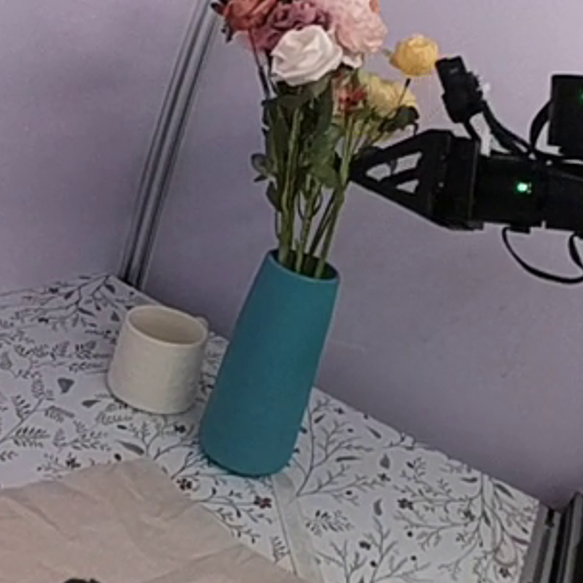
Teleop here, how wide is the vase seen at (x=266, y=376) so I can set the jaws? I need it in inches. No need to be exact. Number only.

3

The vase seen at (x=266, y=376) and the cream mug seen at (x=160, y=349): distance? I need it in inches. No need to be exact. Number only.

5

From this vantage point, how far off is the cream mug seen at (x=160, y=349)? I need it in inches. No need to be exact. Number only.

25

